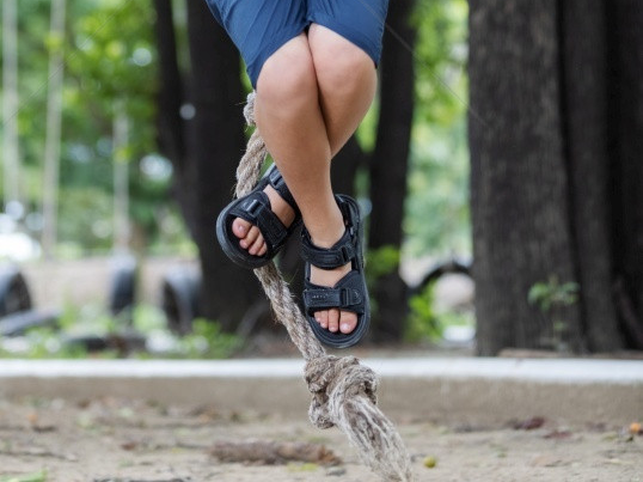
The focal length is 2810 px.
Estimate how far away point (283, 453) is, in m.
7.496
